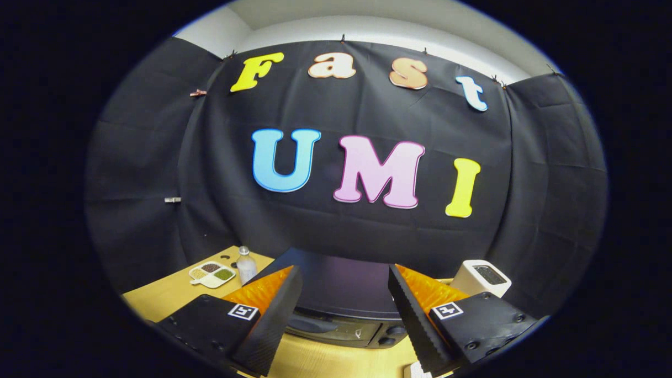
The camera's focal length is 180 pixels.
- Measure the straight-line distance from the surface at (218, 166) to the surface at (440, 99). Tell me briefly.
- Approximately 113.1 cm.
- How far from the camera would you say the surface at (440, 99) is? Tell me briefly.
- Approximately 63.7 cm.
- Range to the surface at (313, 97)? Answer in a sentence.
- I'd estimate 71.3 cm.
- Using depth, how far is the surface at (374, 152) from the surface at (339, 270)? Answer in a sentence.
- My estimate is 52.2 cm.
